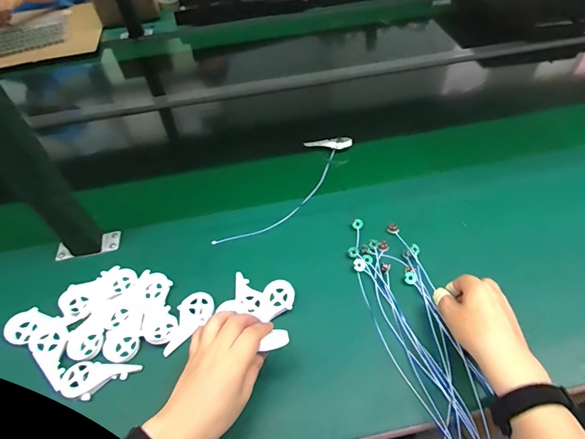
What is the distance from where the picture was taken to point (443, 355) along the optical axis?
46.0 cm

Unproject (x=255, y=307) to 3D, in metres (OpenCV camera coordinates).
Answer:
(-0.050, 0.120, 0.506)

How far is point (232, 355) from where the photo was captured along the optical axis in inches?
14.89

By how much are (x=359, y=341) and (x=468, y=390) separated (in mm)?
137

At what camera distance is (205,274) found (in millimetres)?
565

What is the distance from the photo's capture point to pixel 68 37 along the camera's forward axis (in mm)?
1178

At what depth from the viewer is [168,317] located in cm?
51.9

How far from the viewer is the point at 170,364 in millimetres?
486

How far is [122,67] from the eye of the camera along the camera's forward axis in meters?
1.262

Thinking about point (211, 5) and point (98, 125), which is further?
point (98, 125)

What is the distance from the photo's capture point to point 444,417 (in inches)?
16.68

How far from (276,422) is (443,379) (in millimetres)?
204

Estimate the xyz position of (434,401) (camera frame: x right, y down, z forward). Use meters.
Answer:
(0.166, 0.212, 0.432)

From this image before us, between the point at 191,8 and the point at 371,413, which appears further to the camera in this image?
the point at 191,8

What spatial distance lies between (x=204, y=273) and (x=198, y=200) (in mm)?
222

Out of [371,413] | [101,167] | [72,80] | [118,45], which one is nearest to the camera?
[371,413]

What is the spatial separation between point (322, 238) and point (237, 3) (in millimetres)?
1018

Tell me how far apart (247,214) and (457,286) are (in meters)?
0.352

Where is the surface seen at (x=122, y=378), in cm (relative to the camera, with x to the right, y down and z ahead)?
(-21.5, 20.1, 47.1)

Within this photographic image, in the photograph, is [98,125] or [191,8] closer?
[191,8]

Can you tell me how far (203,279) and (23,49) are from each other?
106.5 centimetres

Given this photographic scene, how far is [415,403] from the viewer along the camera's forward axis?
0.438 m

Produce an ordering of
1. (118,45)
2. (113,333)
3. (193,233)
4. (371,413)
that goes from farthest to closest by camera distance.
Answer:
(118,45), (193,233), (113,333), (371,413)
